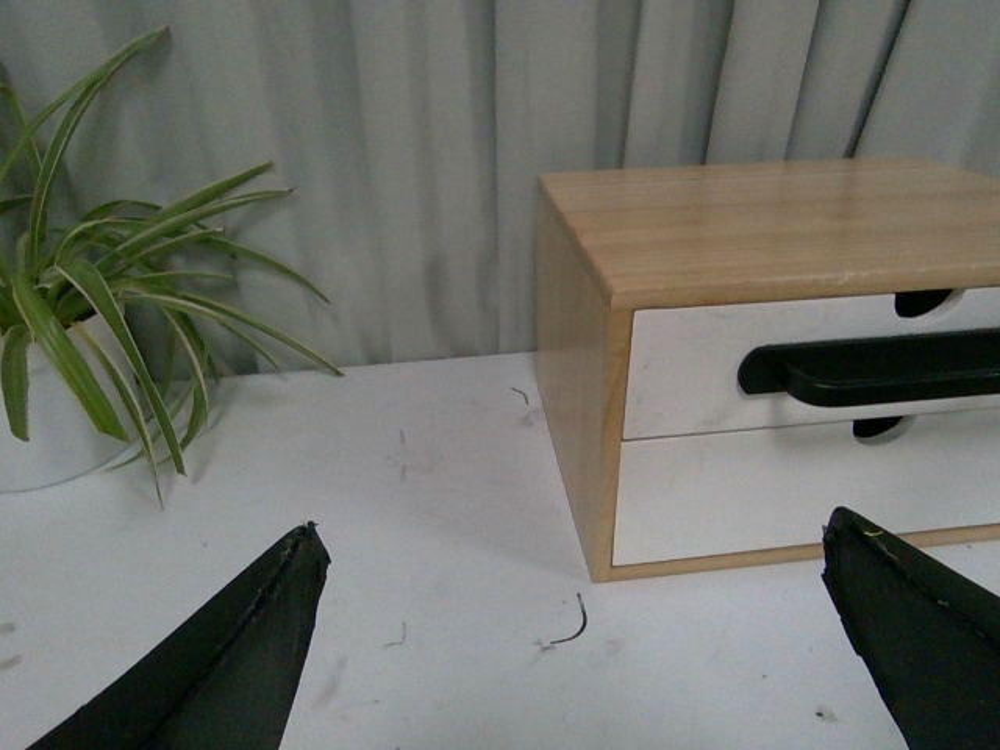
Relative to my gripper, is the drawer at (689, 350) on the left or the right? right
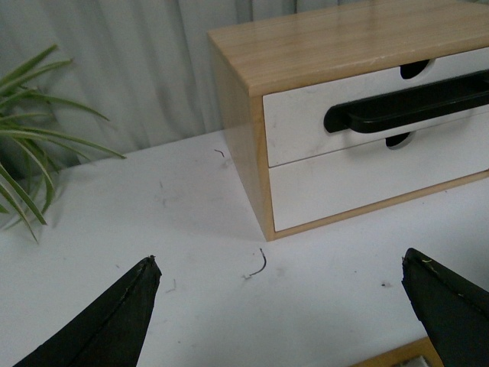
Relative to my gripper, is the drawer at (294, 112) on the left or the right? right
